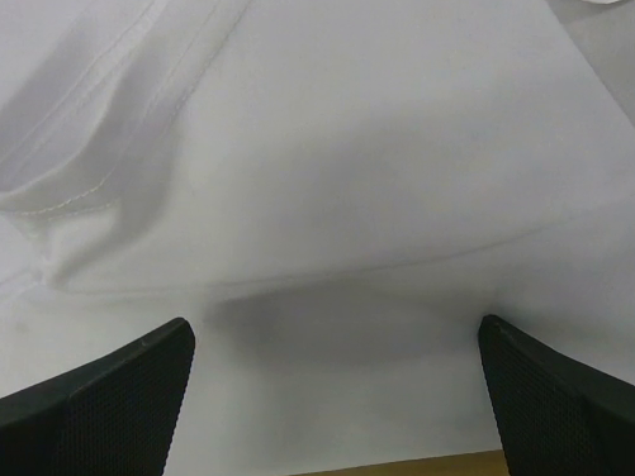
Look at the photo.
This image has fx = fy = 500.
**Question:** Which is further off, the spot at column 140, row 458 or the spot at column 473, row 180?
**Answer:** the spot at column 473, row 180

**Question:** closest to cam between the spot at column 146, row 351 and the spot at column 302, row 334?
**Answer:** the spot at column 146, row 351

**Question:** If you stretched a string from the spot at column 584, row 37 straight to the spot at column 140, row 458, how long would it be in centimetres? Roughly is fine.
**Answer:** 15 centimeters

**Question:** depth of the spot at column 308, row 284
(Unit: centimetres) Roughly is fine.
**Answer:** 16 centimeters

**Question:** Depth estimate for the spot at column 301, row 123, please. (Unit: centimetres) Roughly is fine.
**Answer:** 15 centimeters

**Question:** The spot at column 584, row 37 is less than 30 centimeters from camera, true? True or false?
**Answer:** true

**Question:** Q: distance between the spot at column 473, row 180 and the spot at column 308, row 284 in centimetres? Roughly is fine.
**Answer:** 6 centimeters

